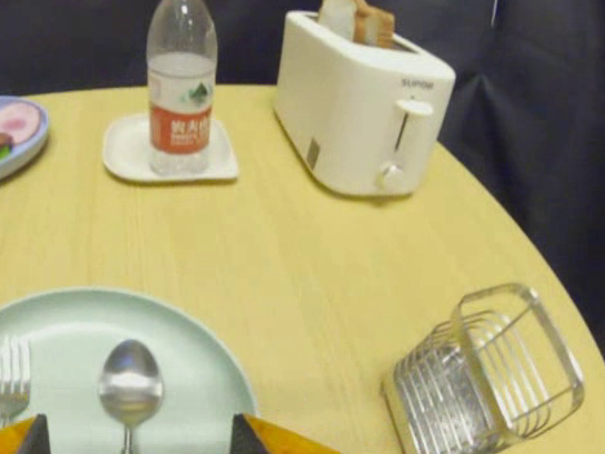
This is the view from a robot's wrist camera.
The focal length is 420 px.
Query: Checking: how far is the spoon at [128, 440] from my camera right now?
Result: 20.0 centimeters
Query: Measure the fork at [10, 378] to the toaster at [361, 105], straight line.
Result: 37.3 centimeters
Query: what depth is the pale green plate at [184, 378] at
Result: 24.6 centimeters
